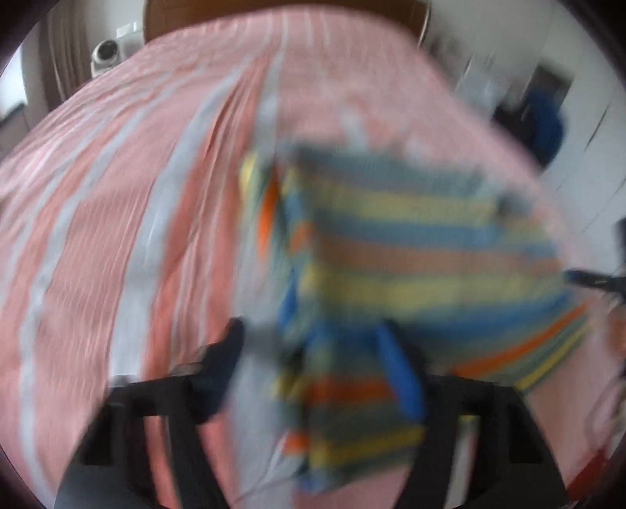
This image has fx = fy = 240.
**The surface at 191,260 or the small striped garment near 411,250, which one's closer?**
surface at 191,260

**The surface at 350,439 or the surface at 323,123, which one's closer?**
surface at 350,439

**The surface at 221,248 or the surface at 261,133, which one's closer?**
surface at 221,248

